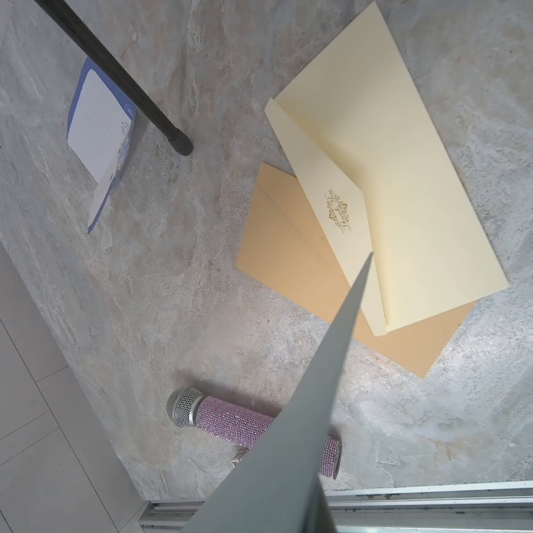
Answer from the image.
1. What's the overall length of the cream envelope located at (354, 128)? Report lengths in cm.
22.4 centimeters.
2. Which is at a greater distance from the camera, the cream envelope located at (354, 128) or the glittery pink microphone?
The glittery pink microphone.
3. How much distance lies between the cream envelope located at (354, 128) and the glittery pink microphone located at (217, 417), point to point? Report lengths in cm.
33.6 centimeters.
